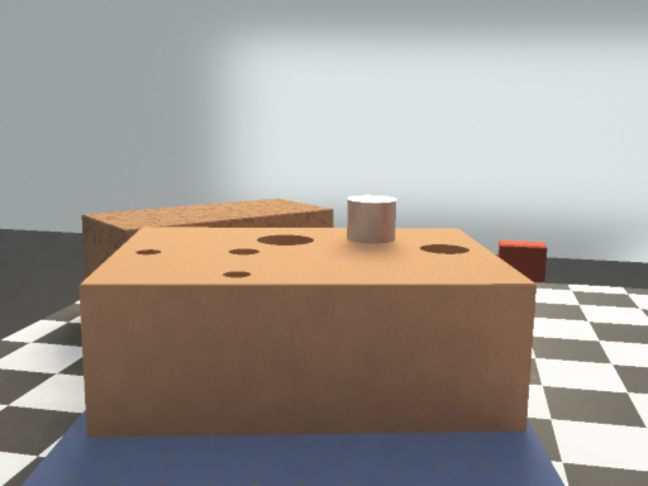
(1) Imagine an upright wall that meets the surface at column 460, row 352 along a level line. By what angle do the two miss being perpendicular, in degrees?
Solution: 90
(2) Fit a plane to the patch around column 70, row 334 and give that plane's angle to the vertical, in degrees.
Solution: 90
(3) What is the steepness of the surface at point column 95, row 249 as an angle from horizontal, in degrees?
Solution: 90
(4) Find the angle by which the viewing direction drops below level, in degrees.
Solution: 11
